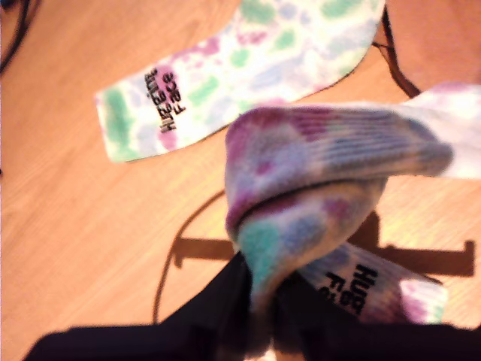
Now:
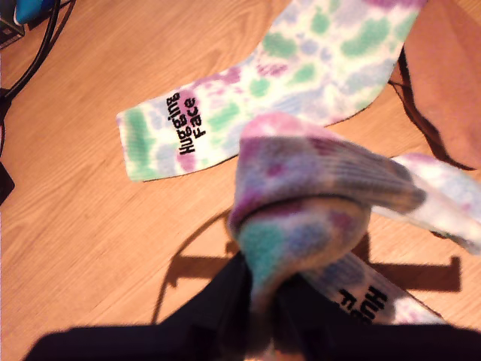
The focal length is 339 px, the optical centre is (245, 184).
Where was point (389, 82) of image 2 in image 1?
[374, 44]
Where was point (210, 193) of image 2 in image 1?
[194, 171]
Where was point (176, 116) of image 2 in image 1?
[154, 92]
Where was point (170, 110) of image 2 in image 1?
[149, 86]
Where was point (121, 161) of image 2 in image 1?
[102, 142]
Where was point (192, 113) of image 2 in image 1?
[170, 88]
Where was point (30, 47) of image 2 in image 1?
[7, 30]
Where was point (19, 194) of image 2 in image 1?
[6, 181]
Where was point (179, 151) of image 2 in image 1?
[160, 129]
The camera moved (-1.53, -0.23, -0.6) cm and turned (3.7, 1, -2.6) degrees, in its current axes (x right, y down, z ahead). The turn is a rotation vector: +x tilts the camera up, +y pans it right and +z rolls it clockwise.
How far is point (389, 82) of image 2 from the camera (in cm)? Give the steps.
Match in image 1: (374, 44)
Lens distortion: small
With the camera's turn undone = (374, 44) rotated by (-3.7, -1, 2.6) degrees = (370, 75)
Parallax in x = 370 - 389 = -19 px
Pixels from centre = 370 - 245 = 125 px
Depth = (focal length · move right - pixels from centre · move ahead) / parallax = (339 · (-1.53) - 125 · (-0.6)) / (-19) = (-518.67 - (-75)) / (-19) = -443.67 / (-19) = 23.4 cm
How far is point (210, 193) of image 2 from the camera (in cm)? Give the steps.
Match in image 1: (194, 171)
Lens distortion: small
With the camera's turn undone = (194, 171) rotated by (-3.7, -1, 2.6) degrees = (188, 190)
Parallax in x = 188 - 210 = -22 px
Pixels from centre = 188 - 245 = -57 px
Depth = (focal length · move right - pixels from centre · move ahead) / parallax = (339 · (-1.53) - (-57) · (-0.6)) / (-22) = (-518.67 - 34.2) / (-22) = -552.87 / (-22) = 25.1 cm
